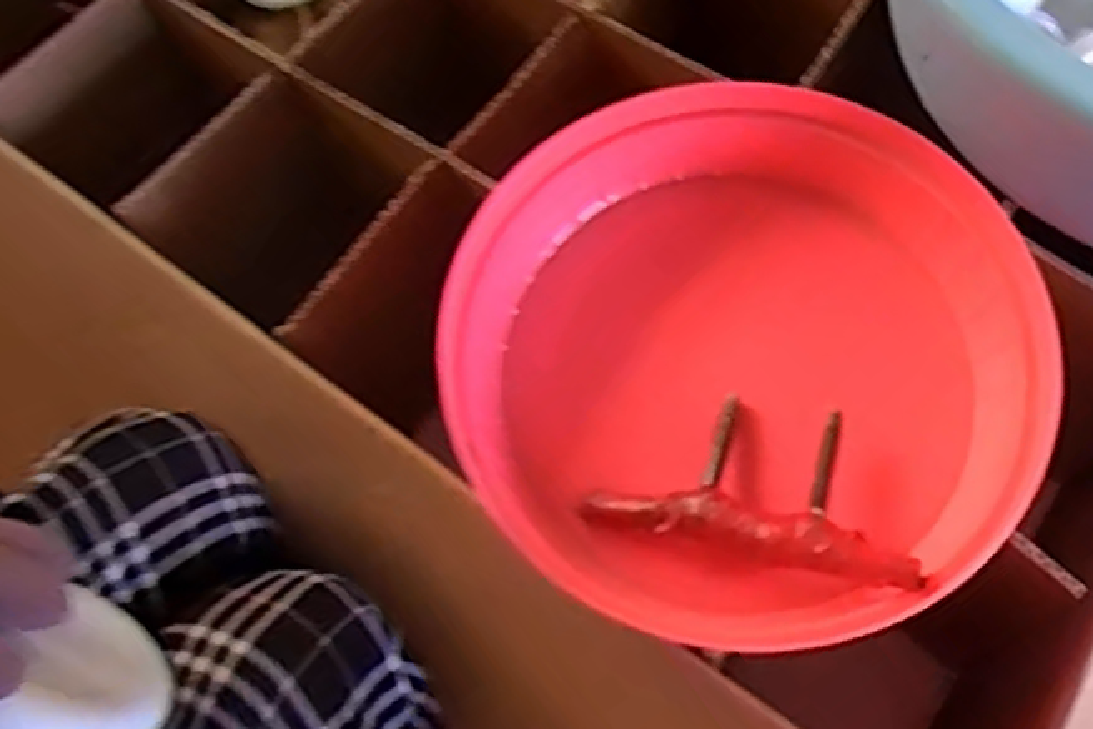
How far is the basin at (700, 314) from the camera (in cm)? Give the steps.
Edge pixels: (434, 364), (1062, 364)
Physical span ≈ 25.3 cm
Apparent span = 1062 - 434 = 628 px
Focal length ≈ 1030 px
Depth = focal length * physical span / apparent span = 1030 * 25.3 / 628 = 41.5 cm
